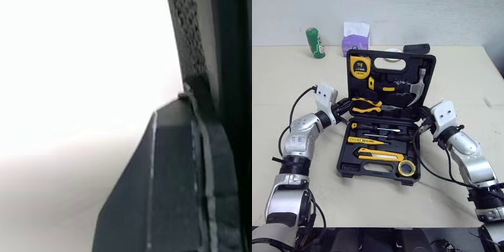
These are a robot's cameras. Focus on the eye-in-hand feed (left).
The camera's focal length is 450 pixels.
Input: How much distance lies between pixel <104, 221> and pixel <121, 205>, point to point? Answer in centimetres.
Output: 0.3 centimetres
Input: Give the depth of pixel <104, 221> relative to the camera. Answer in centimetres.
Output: 6.2 centimetres
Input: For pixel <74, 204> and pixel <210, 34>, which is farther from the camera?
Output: Pixel <74, 204>
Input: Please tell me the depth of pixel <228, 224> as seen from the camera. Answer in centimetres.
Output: 5.8 centimetres
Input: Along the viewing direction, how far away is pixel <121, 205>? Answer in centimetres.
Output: 6.3 centimetres
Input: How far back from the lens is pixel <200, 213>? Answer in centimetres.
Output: 5.9 centimetres
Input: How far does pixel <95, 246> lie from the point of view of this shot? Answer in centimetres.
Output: 6.0 centimetres
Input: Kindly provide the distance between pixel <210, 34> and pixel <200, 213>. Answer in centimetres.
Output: 2.9 centimetres
